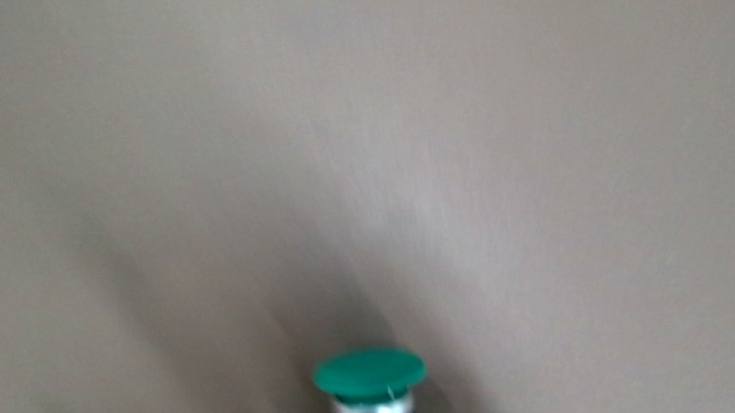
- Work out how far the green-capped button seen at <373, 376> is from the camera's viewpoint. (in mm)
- 185 mm
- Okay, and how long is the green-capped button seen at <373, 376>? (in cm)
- 3.9 cm
